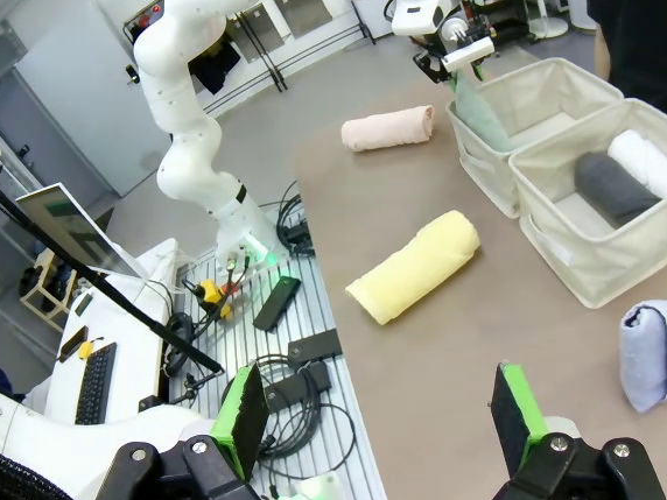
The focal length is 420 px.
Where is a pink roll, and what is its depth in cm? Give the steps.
Position in the image: (412, 125)
Edges: (343, 139), (433, 122)
Span in the image = √((433 − 343)² + (139 − 122)²) = 92 px
Real span ≈ 21.7 cm
Distance = focal length × real span / span in the image = 420 × 21.7 / 92 = 99.1 cm
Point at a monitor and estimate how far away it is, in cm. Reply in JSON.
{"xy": [51, 209], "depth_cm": 92.6}
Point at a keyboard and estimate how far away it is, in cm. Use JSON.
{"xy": [98, 370], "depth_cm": 98.3}
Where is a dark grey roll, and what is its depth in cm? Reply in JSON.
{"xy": [606, 185], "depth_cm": 57.8}
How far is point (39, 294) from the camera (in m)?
2.330
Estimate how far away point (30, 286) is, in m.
2.275
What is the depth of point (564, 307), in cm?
57.0
